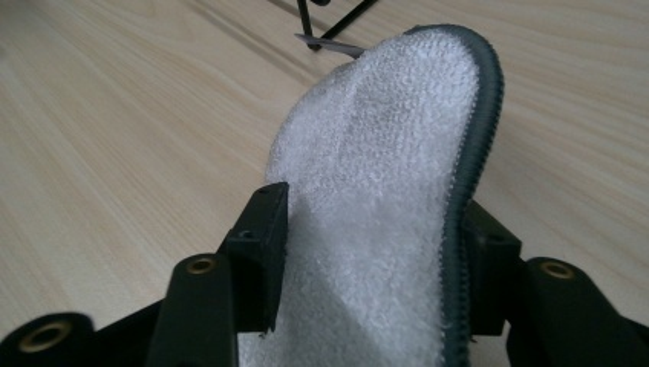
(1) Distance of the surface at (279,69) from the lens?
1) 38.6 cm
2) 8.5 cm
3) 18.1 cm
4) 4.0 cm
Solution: 3) 18.1 cm
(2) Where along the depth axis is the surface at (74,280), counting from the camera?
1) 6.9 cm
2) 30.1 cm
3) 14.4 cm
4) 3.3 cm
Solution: 3) 14.4 cm
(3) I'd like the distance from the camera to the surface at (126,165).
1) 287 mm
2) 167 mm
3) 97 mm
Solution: 2) 167 mm
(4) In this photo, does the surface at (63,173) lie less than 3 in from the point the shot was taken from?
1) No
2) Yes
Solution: 1) No
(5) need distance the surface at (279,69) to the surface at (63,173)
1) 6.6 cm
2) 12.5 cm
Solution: 2) 12.5 cm
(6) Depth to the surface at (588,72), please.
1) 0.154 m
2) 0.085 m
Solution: 1) 0.154 m
